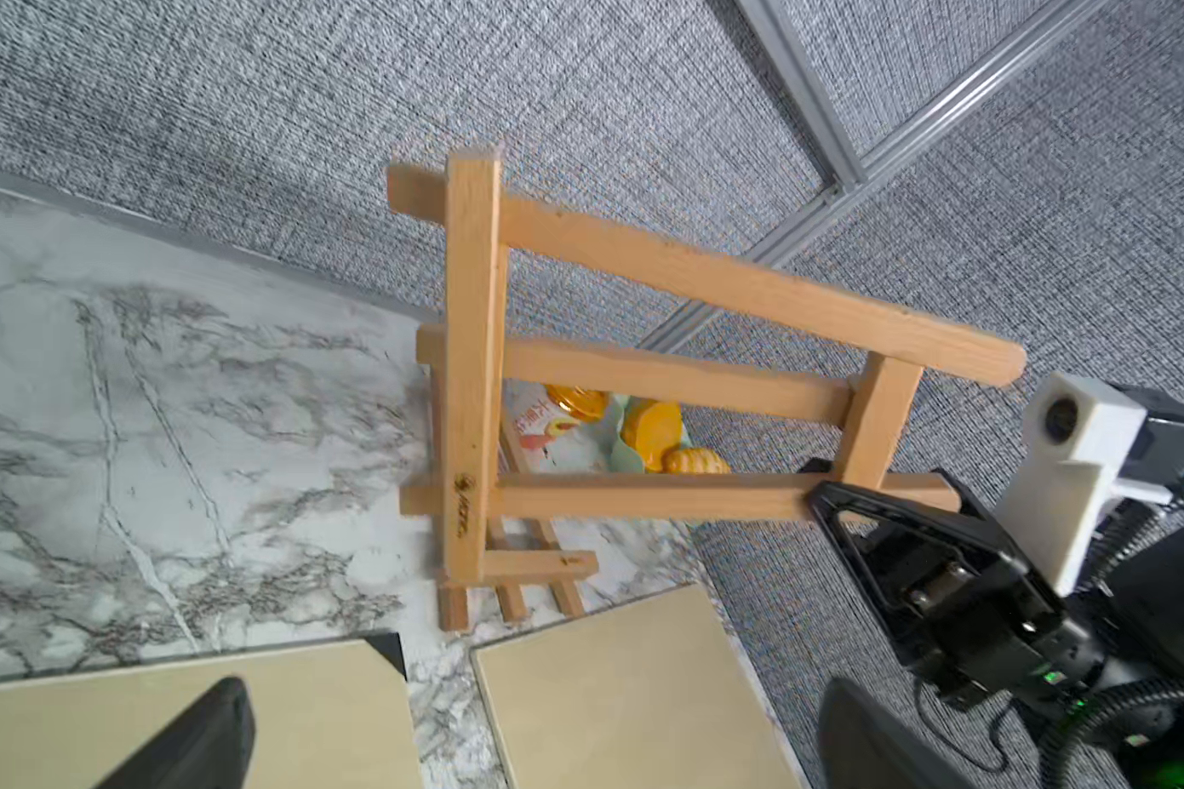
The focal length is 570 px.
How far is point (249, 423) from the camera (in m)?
0.450
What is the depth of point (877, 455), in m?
0.257
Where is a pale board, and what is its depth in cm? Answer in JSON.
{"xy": [655, 787], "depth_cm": 53.9}
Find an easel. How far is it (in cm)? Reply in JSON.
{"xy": [491, 220], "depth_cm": 19.2}
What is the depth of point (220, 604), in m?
0.363
